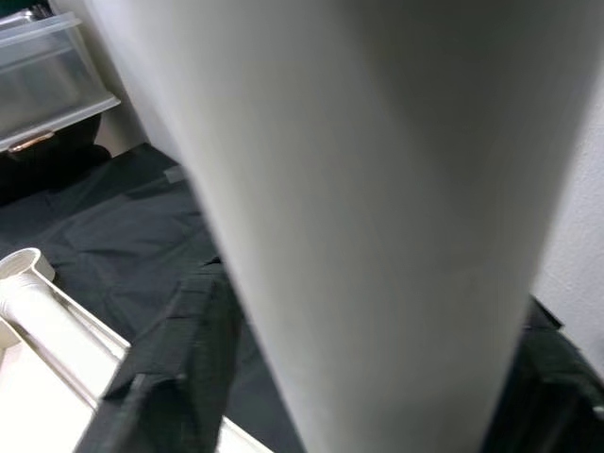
From this vantage point, how far off is pixel (292, 158)? In inches, please. Return JSON.
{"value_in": 1.7}
Where along the depth axis is pixel (121, 270), counting from the camera? In inches, please. Return JSON.
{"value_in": 18.6}
please estimate depth for pixel (133, 92)
In inches, please. Return JSON.
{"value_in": 24.9}
How far is pixel (173, 259) from me, looking through this camera? In inches, please. Return JSON.
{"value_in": 18.6}
